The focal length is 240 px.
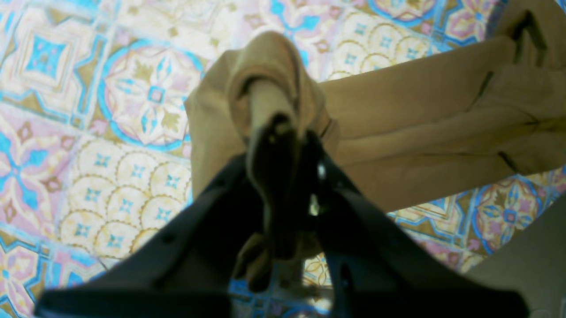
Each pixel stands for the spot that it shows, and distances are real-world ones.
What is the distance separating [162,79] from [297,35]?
120 mm

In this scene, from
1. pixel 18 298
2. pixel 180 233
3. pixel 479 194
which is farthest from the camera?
pixel 479 194

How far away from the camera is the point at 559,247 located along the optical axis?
0.246 metres

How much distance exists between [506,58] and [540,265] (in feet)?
0.701

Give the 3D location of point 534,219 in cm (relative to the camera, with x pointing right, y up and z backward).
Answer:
(25.4, -6.0, -24.2)

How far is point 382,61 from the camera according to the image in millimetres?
219

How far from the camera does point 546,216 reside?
243mm

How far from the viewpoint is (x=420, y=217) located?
0.749ft

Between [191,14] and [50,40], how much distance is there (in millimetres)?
110

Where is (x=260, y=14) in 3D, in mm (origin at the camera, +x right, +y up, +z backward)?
(-23, 126, -205)

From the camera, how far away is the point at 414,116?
0.667 ft

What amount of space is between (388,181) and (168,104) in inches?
7.67

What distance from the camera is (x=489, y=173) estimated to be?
22.0cm

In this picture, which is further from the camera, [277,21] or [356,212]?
[277,21]

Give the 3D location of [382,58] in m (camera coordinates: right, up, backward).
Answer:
(0.087, 0.094, -0.219)

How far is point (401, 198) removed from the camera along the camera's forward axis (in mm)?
208

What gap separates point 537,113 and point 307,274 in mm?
256

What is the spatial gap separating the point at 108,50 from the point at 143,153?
0.086m

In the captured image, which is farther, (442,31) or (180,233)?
(442,31)

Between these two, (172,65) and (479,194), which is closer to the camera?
(172,65)

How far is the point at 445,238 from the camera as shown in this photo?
233 mm

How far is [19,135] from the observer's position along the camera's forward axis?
182 mm

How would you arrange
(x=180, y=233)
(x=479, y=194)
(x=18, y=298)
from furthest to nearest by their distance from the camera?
(x=479, y=194) → (x=18, y=298) → (x=180, y=233)
